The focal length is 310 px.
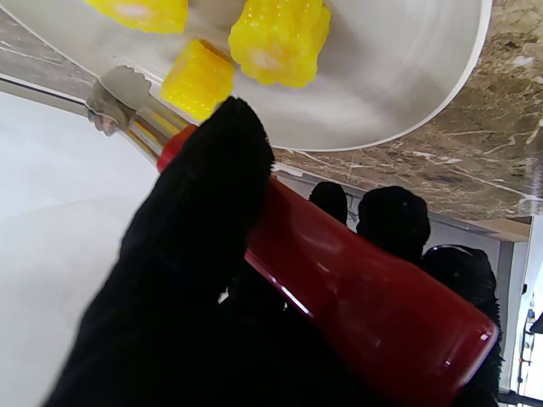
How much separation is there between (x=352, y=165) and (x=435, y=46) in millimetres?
248

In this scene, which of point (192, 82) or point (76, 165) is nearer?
point (192, 82)

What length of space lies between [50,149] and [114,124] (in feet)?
1.47

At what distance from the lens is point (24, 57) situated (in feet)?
1.09

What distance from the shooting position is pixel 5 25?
0.27m

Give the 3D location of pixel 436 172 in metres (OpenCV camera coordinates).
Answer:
(0.180, -0.034, 0.332)

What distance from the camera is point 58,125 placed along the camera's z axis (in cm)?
49.1

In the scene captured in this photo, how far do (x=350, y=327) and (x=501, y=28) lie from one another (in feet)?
0.54

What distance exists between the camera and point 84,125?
498 millimetres

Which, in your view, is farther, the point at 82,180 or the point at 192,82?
the point at 82,180

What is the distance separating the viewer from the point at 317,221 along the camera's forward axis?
0.297 feet

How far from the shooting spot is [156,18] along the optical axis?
0.14 m

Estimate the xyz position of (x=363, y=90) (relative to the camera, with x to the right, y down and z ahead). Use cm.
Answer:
(5.9, -7.2, 19.7)

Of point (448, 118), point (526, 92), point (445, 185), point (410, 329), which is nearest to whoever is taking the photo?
point (410, 329)

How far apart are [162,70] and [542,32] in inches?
9.38

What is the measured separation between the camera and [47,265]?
1.462 feet

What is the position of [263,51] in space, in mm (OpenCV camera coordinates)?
(-4, -72, 148)

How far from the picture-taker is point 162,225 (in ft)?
0.21

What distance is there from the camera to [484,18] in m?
0.10

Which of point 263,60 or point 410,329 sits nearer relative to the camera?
point 410,329

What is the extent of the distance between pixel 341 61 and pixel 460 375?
172 mm

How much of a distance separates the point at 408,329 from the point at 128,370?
2.39 inches

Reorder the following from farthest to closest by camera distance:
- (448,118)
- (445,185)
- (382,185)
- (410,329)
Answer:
1. (382,185)
2. (445,185)
3. (448,118)
4. (410,329)
